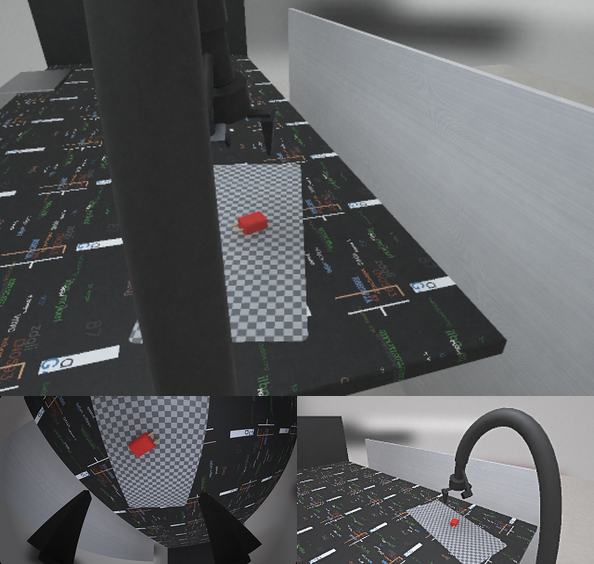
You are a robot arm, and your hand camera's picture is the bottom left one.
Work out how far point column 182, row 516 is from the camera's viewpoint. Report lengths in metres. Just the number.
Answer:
0.472
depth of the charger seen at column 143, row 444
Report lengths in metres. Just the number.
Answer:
0.192
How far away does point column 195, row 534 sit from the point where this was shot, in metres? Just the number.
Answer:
0.765
